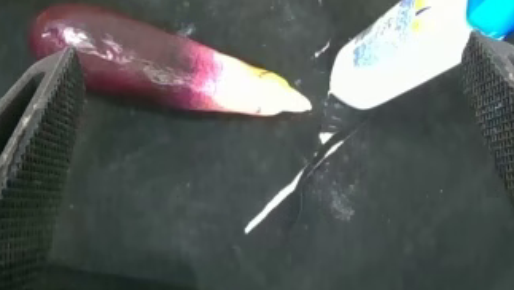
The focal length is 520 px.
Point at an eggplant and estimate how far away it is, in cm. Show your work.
Position in the image: (147, 62)
Endpoints: (33, 28), (282, 111)
Apparent size = √((282 - 33)² + (111 - 28)²) = 262 px
True size ≈ 15.1 cm
Depth = focal length · true size / apparent size = 520 · 15.1 / 262 = 30.0 cm
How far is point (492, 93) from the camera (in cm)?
10.9
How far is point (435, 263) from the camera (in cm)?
32.8
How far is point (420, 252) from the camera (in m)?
0.328
